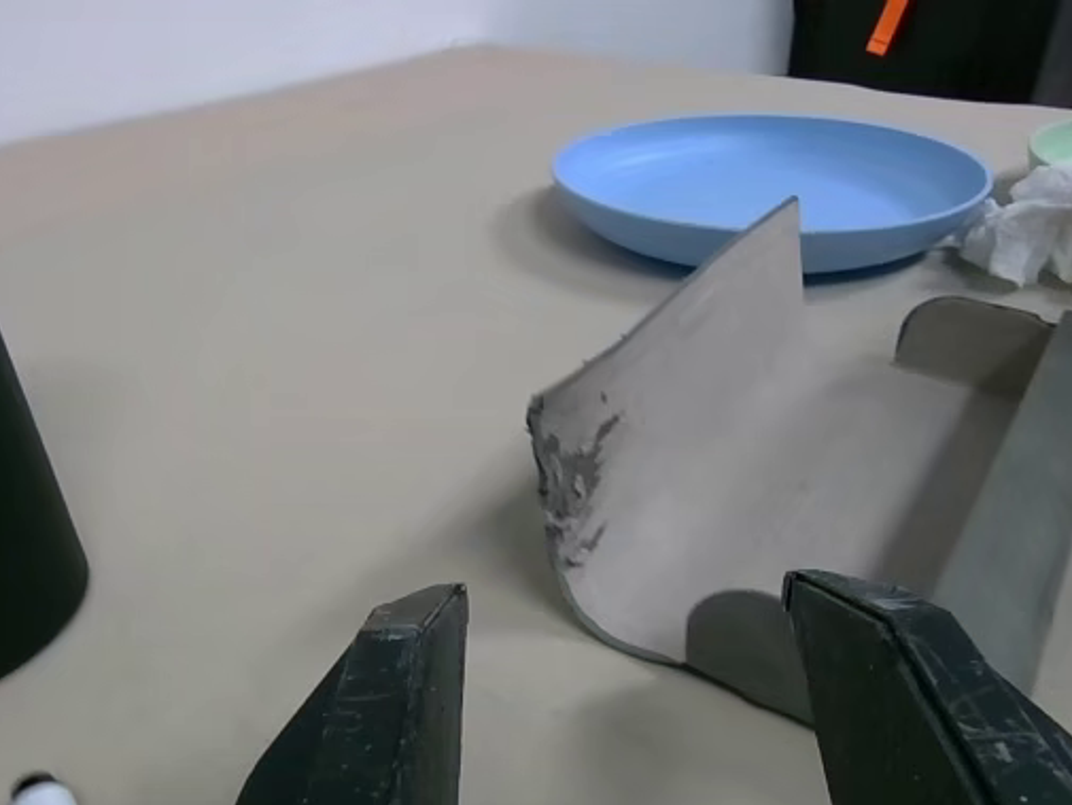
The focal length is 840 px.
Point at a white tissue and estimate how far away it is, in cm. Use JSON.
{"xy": [1060, 217], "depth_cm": 30.1}
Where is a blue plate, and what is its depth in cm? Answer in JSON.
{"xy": [635, 185], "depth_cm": 39.3}
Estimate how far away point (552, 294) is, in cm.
31.1
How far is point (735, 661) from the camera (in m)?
0.15
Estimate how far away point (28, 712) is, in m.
0.16
